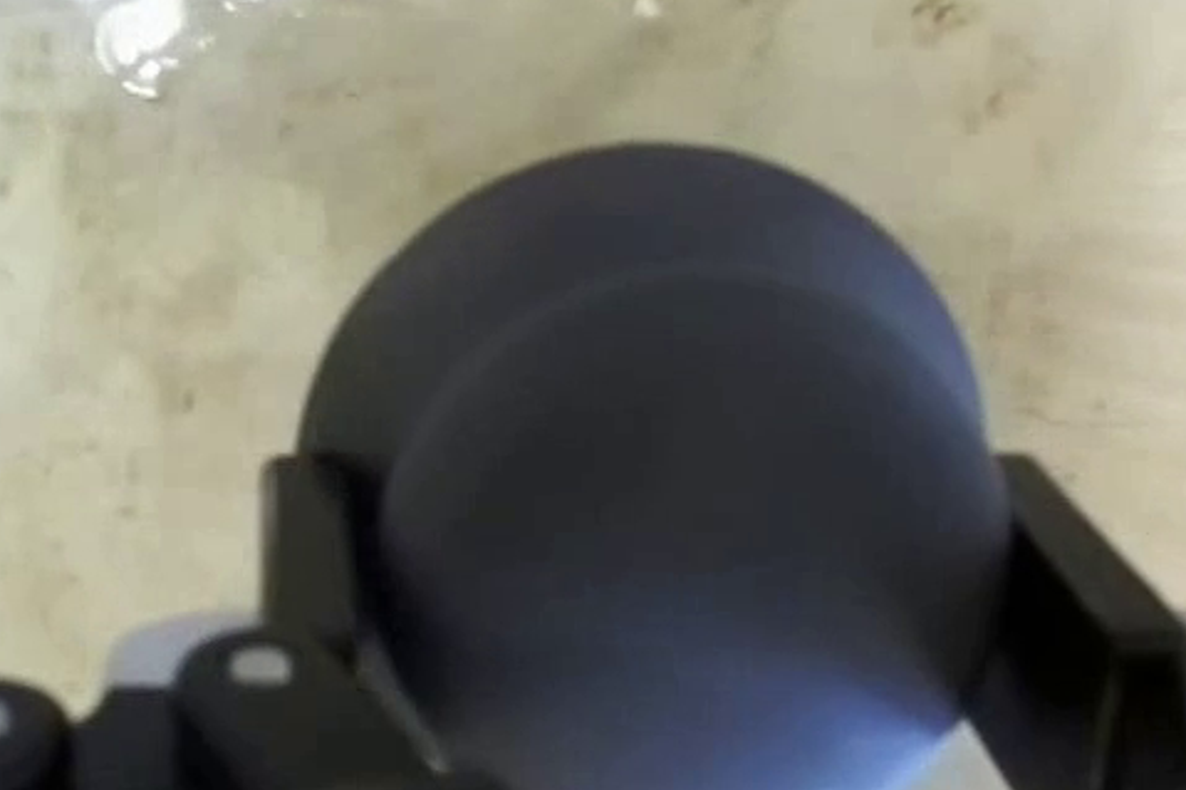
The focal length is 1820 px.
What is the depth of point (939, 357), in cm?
15.9
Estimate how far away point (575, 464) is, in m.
0.152
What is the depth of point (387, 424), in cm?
16.0
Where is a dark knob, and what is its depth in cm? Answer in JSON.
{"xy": [664, 496], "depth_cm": 15.1}
